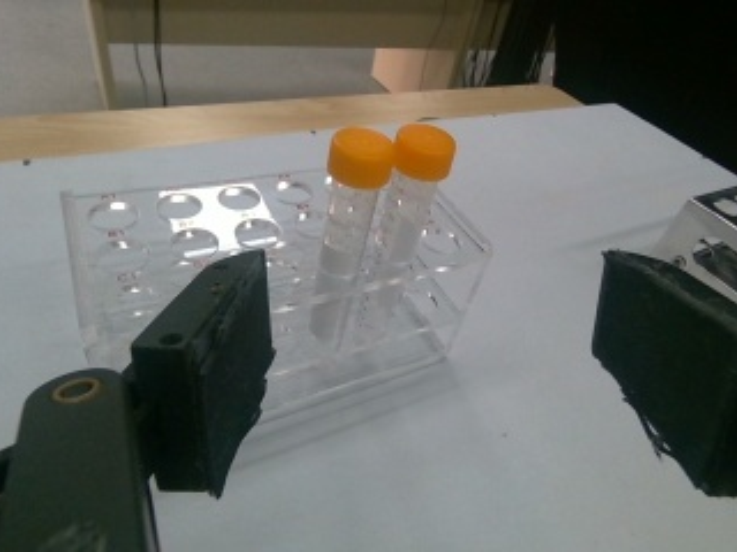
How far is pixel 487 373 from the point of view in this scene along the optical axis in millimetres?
255

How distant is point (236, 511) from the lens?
0.186 m

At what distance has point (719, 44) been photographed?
98.6 centimetres

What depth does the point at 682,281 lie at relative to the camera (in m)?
0.082

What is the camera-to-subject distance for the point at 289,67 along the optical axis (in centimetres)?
226.3

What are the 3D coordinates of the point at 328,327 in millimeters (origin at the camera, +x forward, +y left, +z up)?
(203, 16, -21)

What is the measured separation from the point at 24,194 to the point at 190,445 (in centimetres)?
30.0

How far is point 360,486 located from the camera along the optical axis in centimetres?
20.1

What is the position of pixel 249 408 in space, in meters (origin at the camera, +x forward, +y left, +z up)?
(0.085, 0.020, -0.022)

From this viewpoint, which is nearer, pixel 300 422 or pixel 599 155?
pixel 300 422

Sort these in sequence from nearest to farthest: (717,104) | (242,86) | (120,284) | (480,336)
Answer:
(120,284) < (480,336) < (717,104) < (242,86)

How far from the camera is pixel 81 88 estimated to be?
180.8 cm

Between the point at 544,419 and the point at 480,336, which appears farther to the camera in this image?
the point at 480,336

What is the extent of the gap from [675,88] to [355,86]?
143.6cm

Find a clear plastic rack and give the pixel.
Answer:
[180, 263]

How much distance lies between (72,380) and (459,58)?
1914 mm

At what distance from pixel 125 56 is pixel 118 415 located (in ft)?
5.329

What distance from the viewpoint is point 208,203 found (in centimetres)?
20.6
